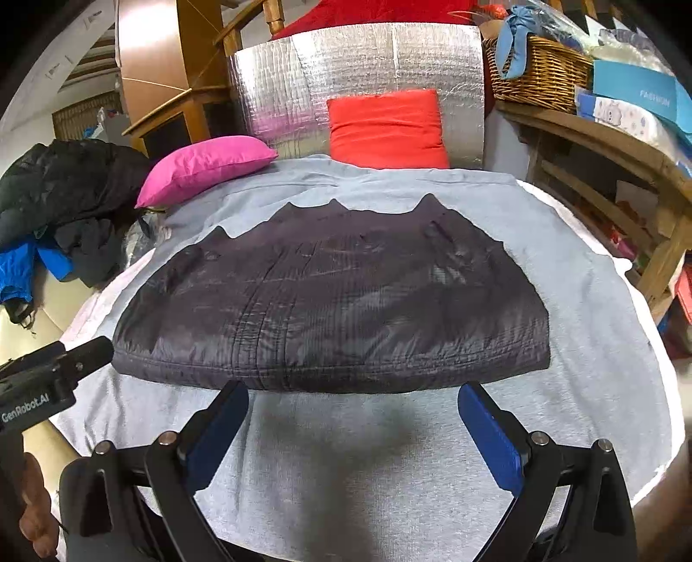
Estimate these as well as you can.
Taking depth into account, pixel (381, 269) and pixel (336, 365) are 108 millimeters apart.
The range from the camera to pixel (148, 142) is 736 millimeters.
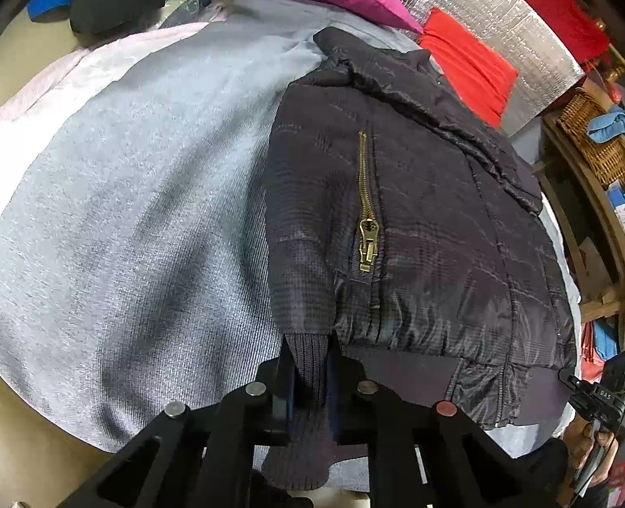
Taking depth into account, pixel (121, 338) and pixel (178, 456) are 75 millimeters apart.
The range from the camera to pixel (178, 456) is 45 millimeters.
